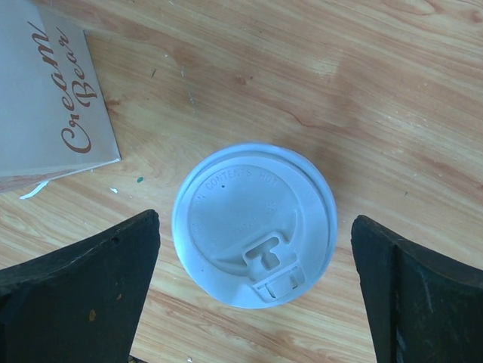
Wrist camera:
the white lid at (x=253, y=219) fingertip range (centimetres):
0.4
